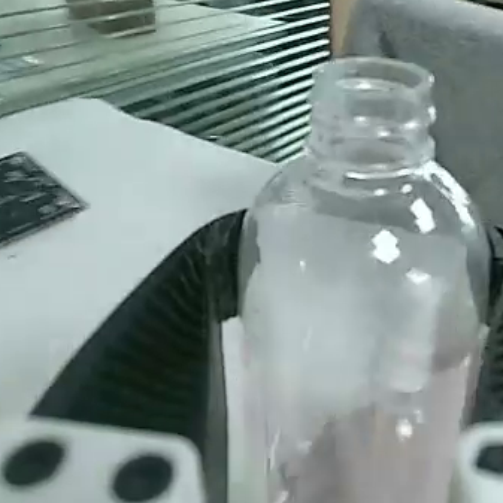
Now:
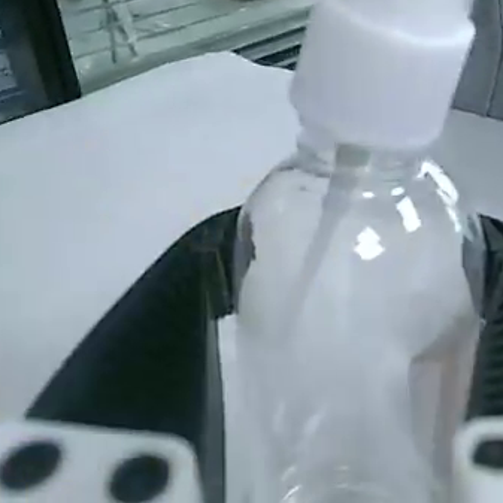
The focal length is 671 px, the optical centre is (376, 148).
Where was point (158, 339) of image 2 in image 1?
on the gripper
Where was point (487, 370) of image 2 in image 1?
on the gripper
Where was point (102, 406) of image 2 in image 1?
on the gripper
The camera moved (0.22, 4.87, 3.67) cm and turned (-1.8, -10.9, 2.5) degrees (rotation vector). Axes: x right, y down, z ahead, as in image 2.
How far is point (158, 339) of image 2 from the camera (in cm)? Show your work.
In image 1: it moves with the camera, so can't triangulate
Estimated depth: about 9.9 cm
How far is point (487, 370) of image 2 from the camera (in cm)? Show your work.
In image 1: it moves with the camera, so can't triangulate
Estimated depth: about 9.4 cm
